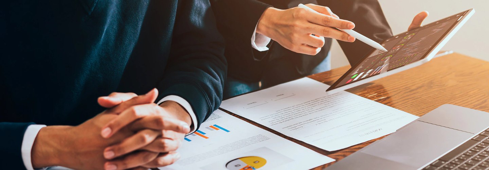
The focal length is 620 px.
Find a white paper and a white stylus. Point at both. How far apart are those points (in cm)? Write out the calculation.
White paper: at (319, 114), depth: about 98.1 cm
White stylus: at (354, 34), depth: about 97.4 cm
Gap across the image: about 13.7 cm
Depth gap = 98.1 - 97.4 = 0.7 cm
Straight-line distance = sqrt(gap across the image^2 + depth gap^2) = sqrt(13.7^2 + 0.7^2) = 13.7 cm
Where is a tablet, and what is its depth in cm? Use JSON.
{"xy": [402, 51], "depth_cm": 100.3}
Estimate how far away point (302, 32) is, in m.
1.02
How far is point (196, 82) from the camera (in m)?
0.94
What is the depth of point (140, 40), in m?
1.01
